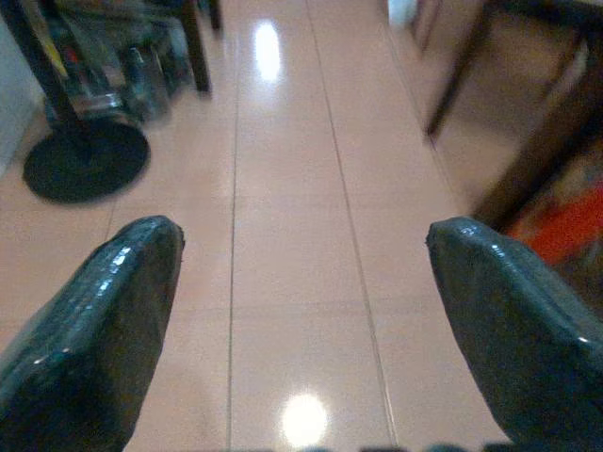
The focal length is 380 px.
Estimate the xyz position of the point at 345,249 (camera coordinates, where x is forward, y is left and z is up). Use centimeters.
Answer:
(91.2, -9.7, -6.7)

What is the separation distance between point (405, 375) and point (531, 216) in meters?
0.468

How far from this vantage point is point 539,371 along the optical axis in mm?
63

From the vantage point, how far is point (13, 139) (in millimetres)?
925

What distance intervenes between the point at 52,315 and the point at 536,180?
972 millimetres

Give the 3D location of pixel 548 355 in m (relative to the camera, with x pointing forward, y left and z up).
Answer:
(0.061, -0.038, -0.021)

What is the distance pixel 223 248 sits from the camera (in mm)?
888

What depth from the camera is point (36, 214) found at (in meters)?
0.889

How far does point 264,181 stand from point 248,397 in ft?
1.712

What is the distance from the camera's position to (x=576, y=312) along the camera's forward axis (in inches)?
2.36

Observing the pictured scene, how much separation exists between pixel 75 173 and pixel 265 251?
51.3 centimetres

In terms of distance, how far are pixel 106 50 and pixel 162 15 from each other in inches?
8.02

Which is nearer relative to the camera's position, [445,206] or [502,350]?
[502,350]

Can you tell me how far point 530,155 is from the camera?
0.865m

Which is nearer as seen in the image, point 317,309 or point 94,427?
point 94,427

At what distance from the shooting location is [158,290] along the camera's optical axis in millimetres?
84

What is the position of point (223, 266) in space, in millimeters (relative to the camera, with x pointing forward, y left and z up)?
(865, 181, -104)

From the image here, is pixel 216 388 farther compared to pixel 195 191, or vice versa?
pixel 195 191

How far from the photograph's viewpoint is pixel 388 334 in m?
0.807

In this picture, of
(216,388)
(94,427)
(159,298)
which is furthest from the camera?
(216,388)

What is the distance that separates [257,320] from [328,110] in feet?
2.308

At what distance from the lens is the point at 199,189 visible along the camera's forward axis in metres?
0.972

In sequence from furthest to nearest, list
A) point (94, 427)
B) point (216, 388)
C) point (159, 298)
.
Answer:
point (216, 388) → point (159, 298) → point (94, 427)
